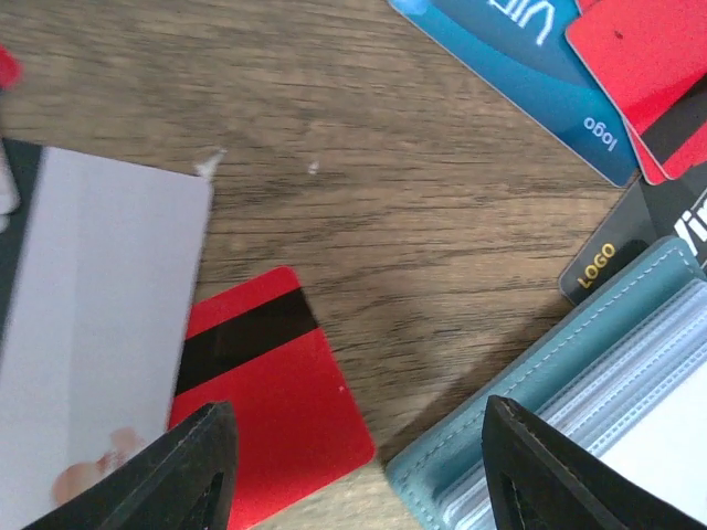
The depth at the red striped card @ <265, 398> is 0.10 meters.
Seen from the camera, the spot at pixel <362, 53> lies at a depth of 0.11 meters.
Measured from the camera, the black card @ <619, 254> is 0.12 meters away.
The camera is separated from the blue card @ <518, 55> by 0.12 meters.
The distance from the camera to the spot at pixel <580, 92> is 0.12 meters.
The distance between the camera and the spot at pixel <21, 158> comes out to 0.09 meters.
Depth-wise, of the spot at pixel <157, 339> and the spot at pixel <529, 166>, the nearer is the spot at pixel <157, 339>.
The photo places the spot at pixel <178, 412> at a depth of 0.10 meters.
